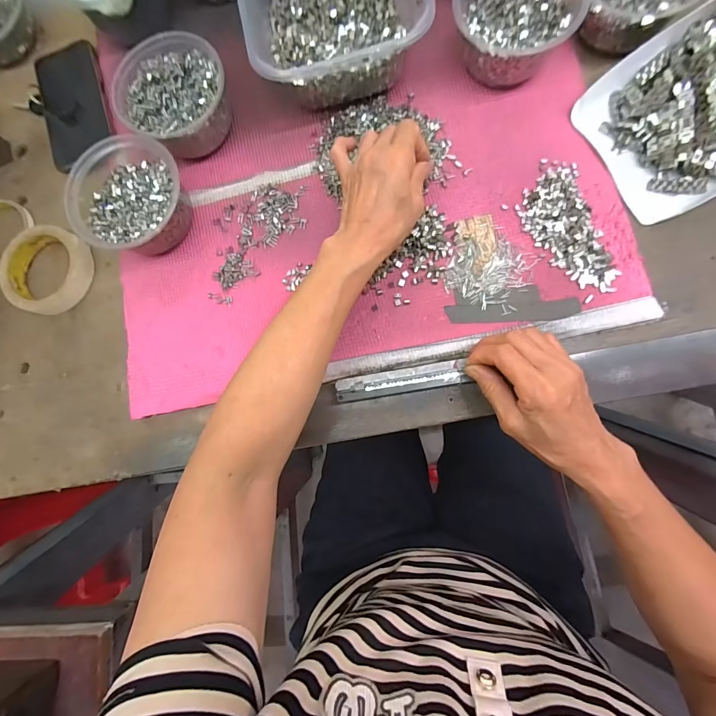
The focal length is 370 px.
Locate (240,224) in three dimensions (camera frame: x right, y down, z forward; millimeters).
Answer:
(-128, -146, 399)

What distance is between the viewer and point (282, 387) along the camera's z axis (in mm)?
274

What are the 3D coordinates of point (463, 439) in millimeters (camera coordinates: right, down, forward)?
(143, 110, 496)

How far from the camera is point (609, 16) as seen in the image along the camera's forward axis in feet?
1.15

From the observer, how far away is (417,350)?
0.36 metres

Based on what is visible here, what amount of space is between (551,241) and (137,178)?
427 millimetres

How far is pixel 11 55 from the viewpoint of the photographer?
1.520 feet

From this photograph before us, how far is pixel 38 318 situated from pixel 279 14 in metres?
0.43

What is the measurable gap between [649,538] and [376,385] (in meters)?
0.24

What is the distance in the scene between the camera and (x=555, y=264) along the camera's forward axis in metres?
0.35

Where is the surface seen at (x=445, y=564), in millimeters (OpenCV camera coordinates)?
(98, 231, 409)

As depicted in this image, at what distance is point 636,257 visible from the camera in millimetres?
348

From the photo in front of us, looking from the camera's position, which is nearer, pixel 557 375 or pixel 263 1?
pixel 557 375

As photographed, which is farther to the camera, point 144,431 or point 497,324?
point 144,431

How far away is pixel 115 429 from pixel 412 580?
0.36m

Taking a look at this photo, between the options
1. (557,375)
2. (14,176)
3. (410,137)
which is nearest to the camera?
(557,375)

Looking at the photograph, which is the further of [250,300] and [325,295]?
[250,300]

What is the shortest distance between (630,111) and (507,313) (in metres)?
0.23

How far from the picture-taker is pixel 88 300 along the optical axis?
420mm

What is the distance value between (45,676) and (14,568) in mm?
289

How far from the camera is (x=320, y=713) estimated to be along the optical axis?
0.20 meters

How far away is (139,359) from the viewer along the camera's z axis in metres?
0.39

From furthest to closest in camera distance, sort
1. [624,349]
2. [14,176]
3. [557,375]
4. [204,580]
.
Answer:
1. [14,176]
2. [624,349]
3. [557,375]
4. [204,580]
